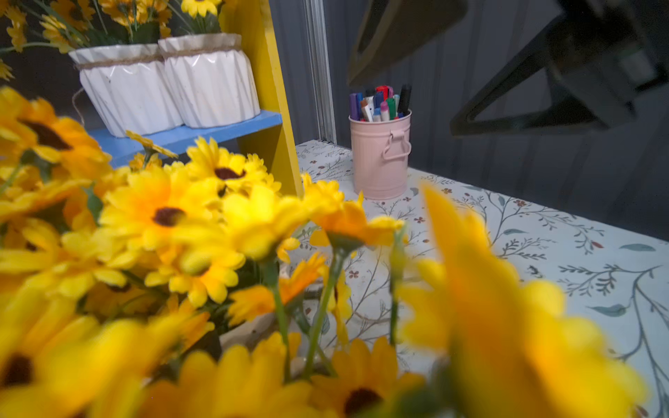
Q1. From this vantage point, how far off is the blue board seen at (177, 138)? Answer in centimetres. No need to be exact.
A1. Its depth is about 24 cm.

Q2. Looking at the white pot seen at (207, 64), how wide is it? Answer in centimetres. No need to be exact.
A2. I'd say 9 cm.

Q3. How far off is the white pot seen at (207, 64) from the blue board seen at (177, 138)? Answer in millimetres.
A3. Around 76 mm.

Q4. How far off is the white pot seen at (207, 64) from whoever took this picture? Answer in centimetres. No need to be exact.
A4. 24 cm.

